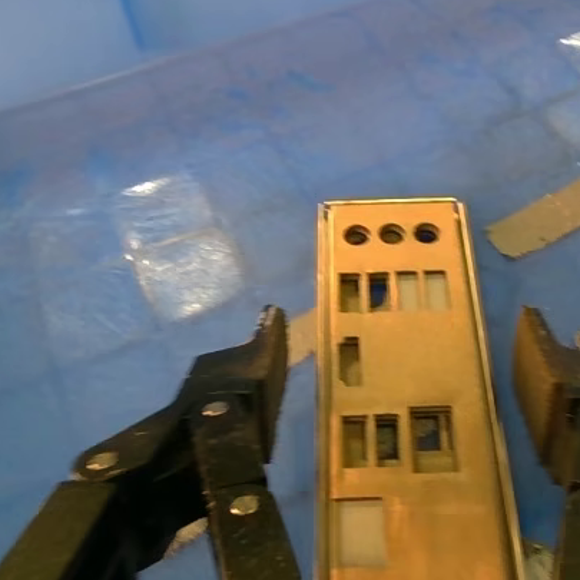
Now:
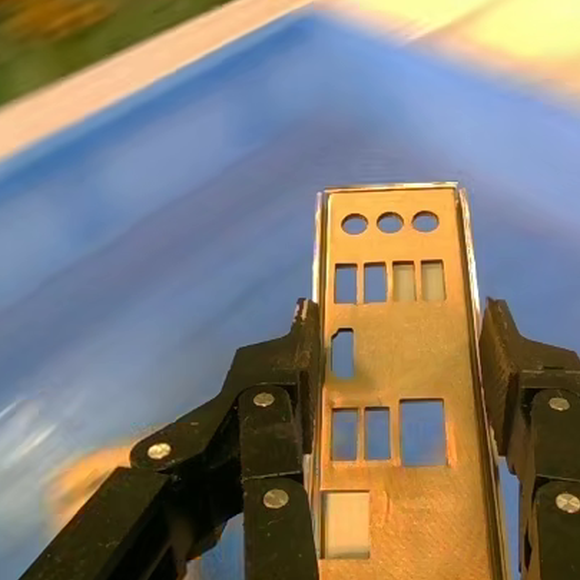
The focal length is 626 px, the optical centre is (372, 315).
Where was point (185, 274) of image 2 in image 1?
[544, 26]
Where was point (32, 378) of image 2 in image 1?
[340, 92]
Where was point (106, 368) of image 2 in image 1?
[431, 105]
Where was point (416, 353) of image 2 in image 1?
moved
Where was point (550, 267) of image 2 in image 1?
out of view
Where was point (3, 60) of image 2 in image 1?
out of view
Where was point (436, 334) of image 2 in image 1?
moved
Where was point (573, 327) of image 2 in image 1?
out of view
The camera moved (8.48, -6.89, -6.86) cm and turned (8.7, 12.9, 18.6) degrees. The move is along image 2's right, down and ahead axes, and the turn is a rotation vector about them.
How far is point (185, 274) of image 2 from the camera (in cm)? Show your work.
Same point in image 1: (544, 26)
Lens distortion: small
With the camera's turn undone = (544, 26) rotated by (-8.7, -12.9, -18.6) degrees = (318, 123)
Shift in y = 123 − 274 = -151 px
Pixels from centre = 123 − 315 = -192 px
Depth = (focal length × move down − pixels from centre × move ahead) ÷ shift = (626 × (-6.89) − (-192) × (-6.86)) ÷ (-151) = (-4313.14 − 1317.12) ÷ (-151) = -5630.26 ÷ (-151) = 37.3 cm
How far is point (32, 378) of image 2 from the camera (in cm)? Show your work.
Same point in image 1: (340, 92)
Lens distortion: small
With the camera's turn undone = (340, 92) rotated by (-8.7, -12.9, -18.6) degrees = (145, 230)
Shift in y = 230 − 378 = -148 px
Pixels from centre = 230 − 315 = -85 px
Depth = (focal length × move down − pixels from centre × move ahead) ÷ shift = (626 × (-6.89) − (-85) × (-6.86)) ÷ (-148) = (-4313.14 − 583.1) ÷ (-148) = -4896.24 ÷ (-148) = 33.1 cm
